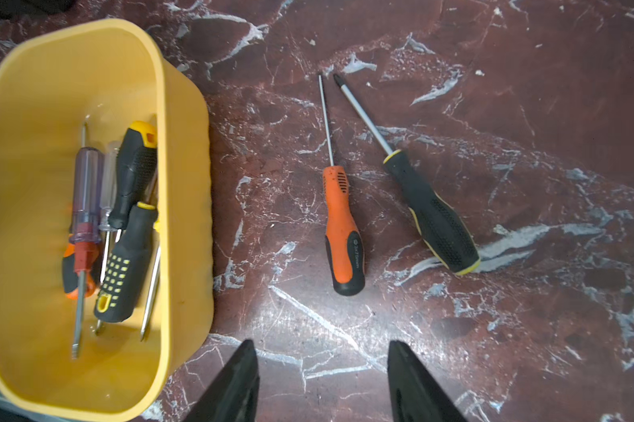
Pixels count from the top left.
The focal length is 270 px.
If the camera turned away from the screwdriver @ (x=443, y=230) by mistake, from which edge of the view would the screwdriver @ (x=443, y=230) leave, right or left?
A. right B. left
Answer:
A. right
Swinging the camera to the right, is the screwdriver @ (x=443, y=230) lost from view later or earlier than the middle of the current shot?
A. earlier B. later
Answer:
B. later
